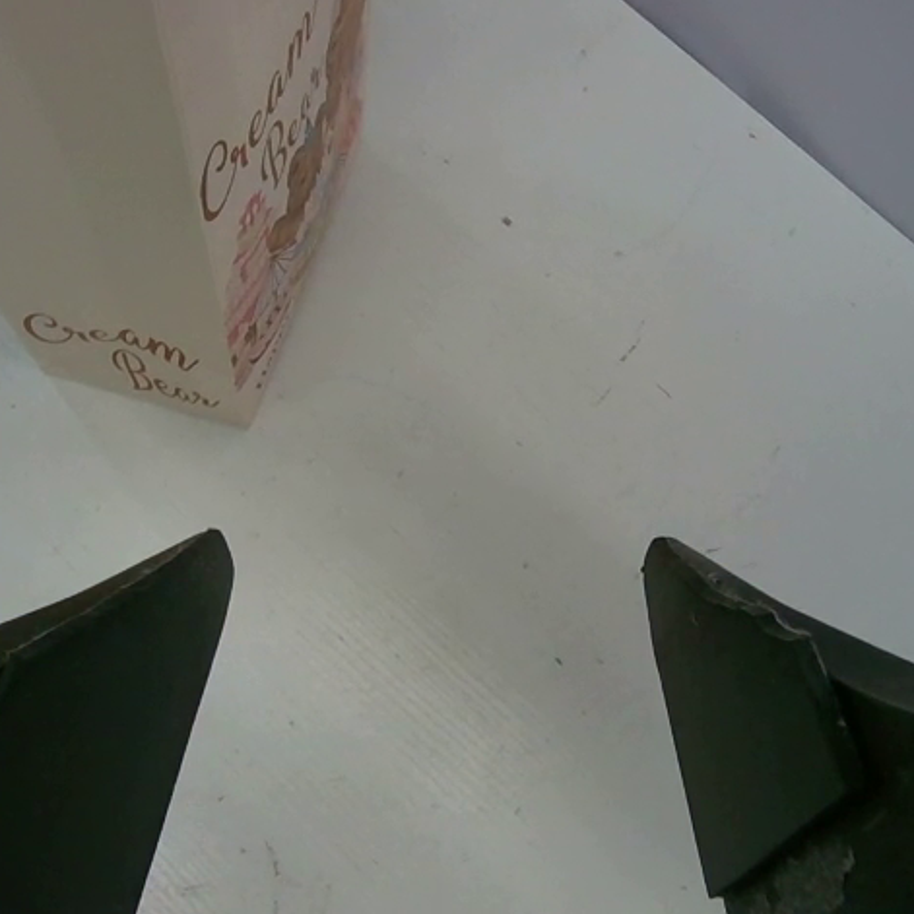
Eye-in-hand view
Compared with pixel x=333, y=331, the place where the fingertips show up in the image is lower.
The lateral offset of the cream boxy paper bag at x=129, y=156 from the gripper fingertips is 94 mm left.
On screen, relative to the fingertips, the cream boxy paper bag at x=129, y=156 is higher.
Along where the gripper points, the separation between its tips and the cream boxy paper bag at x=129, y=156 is 128 mm.
